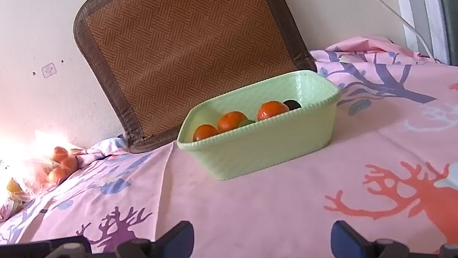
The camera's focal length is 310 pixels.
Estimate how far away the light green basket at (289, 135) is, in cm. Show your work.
Physical span: about 15.3 cm
Opposite edges: (185, 150), (339, 99)
Span in the image = sqrt((339 - 185)^2 + (150 - 99)^2) = 162 px
Depth = focal length * physical span / span in the image = 310 * 15.3 / 162 = 29.3 cm
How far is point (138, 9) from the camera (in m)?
0.492
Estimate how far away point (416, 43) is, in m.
0.581
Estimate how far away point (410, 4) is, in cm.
54.3
